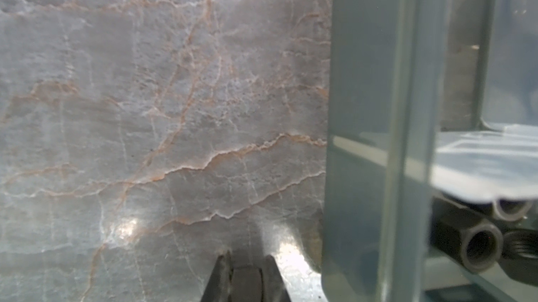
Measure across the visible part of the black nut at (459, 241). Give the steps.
True size ≈ 2.0 cm
Endpoints: (449, 256), (478, 214)
Size in the image = √((478 - 449)² + (256 - 214)²) = 51 px
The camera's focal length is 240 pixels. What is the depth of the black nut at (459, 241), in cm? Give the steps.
Depth = focal length · true size / size in the image = 240 · 2.0 / 51 = 9.4 cm
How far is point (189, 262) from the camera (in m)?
0.096
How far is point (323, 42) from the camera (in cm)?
9.2
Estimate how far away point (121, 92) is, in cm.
8.5
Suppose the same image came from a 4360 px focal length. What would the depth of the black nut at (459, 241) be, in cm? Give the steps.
Depth = focal length · true size / size in the image = 4360 · 2.0 / 51 = 171.0 cm
